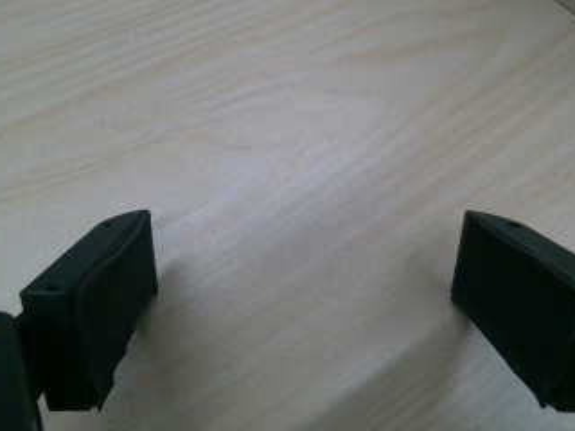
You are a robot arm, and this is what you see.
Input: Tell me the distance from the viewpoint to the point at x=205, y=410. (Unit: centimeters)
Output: 12.0 cm
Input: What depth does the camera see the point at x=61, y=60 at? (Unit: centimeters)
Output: 17.7 cm
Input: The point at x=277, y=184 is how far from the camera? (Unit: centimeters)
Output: 15.6 cm
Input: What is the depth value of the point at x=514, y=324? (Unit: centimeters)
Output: 8.5 cm
